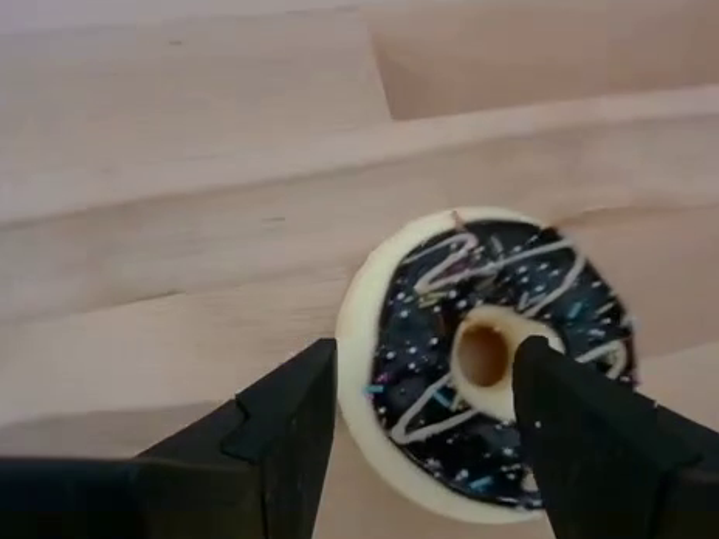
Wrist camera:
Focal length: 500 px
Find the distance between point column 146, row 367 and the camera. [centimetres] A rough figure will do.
14 centimetres
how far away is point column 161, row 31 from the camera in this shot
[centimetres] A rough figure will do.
17 centimetres
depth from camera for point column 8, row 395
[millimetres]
132 millimetres
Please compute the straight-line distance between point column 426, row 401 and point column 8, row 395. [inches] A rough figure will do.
4 inches
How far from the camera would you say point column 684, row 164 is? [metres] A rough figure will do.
0.18 metres
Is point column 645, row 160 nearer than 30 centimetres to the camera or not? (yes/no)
Yes
